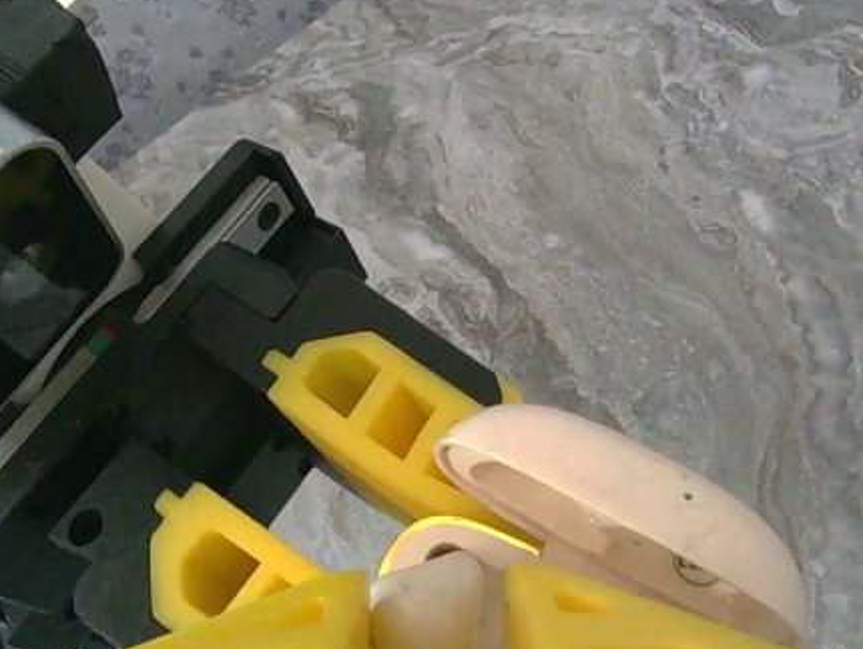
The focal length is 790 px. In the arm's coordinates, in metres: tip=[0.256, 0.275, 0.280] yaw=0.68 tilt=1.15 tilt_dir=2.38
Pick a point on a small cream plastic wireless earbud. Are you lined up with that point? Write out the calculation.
Small cream plastic wireless earbud: pixel (426, 639)
Where the gripper would land, going straight down: (441, 605)
Gap right in the picture ≈ -0.002 m
Gap up in the picture ≈ -0.004 m
Picture right, in the arm's axes = (cos(yaw), sin(yaw)) = (cos(0.68), sin(0.68)) = (0.778, 0.629)
Picture up, in the arm's axes = (-sin(yaw), cos(yaw)) = (-0.629, 0.778)
Move = gap right * picture right + gap up * picture up = -0.002 * (0.778, 0.629) + (-0.004) * (-0.629, 0.778) = (0.001, -0.004) m
Target = tip + move = (0.256, 0.275) + (0.001, -0.004) = (0.257, 0.271) m
Length of the move = sqrt(0.001^2 + (-0.004)^2) = 0.004 m
Lined up (within 0.02 m)? 0.004 < 0.02, so yes
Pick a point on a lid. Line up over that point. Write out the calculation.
Lid: pixel (631, 509)
Where the gripper would land, going straight down: (441, 605)
Gap right in the picture ≈ 0.024 m
Gap up in the picture ≈ 0.012 m
Picture right, in the arm's axes = (cos(yaw), sin(yaw)) = (cos(0.68), sin(0.68)) = (0.778, 0.629)
Picture up, in the arm's axes = (-sin(yaw), cos(yaw)) = (-0.629, 0.778)
Move = gap right * picture right + gap up * picture up = 0.024 * (0.778, 0.629) + 0.012 * (-0.629, 0.778) = (0.011, 0.024) m
Target = tip + move = (0.256, 0.275) + (0.011, 0.024) = (0.267, 0.299) m
Length of the move = sqrt(0.011^2 + 0.024^2) = 0.026 m
Lined up before moving (within 0.02 m)? 0.026 >= 0.02, so no
